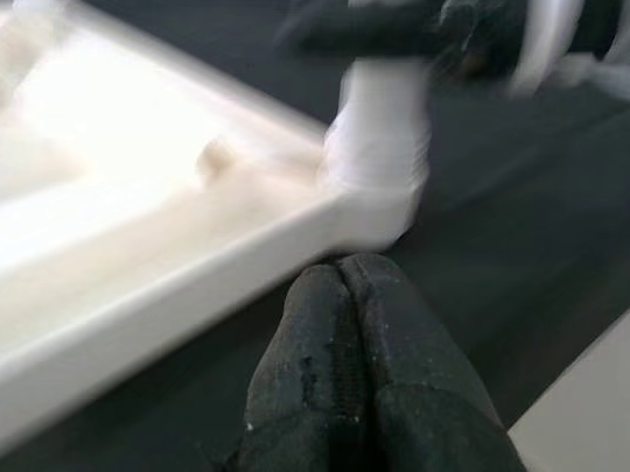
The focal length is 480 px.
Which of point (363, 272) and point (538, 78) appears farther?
point (538, 78)

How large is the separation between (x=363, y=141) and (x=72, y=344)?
154mm

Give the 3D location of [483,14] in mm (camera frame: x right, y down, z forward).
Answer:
(63, -82, 178)

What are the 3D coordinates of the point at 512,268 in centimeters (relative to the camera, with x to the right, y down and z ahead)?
(10.8, 1.8, 26.3)

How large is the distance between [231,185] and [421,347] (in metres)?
0.200

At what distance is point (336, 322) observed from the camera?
0.071 m

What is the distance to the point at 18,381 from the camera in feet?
0.565

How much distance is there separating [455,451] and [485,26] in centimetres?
16.8

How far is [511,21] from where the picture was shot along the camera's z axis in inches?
6.95

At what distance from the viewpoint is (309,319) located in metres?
0.072

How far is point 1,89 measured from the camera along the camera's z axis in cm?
36.2

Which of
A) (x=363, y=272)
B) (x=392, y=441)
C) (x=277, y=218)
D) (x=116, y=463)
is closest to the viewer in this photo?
(x=392, y=441)

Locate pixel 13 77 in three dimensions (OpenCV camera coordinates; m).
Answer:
(-0.238, -0.125, 0.377)

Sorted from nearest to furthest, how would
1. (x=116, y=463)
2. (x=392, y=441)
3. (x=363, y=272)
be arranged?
(x=392, y=441), (x=363, y=272), (x=116, y=463)

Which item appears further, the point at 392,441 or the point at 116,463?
the point at 116,463

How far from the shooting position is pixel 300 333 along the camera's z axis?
0.069 meters

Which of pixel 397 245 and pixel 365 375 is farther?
pixel 397 245

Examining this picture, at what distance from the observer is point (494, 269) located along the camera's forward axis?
0.261 metres

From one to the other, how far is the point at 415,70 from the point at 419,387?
0.176 metres

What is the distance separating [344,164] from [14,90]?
28.3 cm

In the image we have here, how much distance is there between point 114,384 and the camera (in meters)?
0.194

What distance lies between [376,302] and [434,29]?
5.91 inches

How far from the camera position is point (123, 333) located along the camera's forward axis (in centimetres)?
19.2
